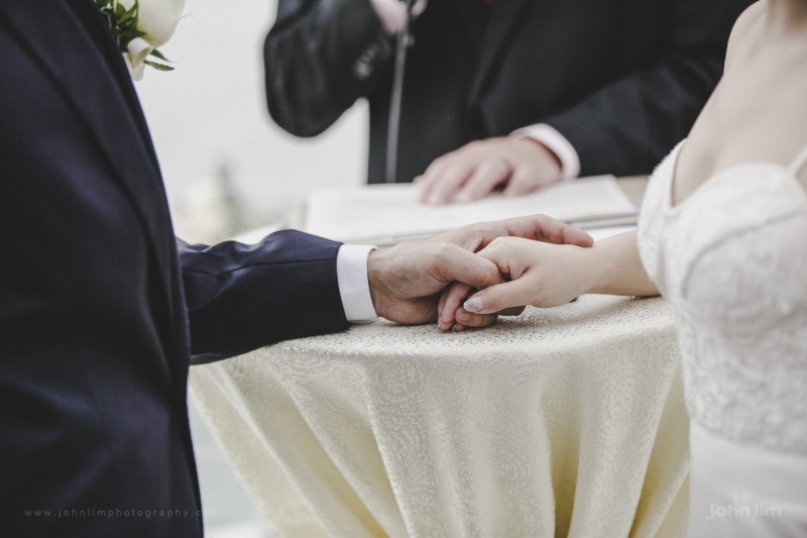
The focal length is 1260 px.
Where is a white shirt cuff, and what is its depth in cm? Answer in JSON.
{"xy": [355, 283], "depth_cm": 124.9}
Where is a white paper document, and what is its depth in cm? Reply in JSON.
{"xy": [420, 218], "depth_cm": 142.7}
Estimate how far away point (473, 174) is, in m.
1.521
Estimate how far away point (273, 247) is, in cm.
128.7
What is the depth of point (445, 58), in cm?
182.7
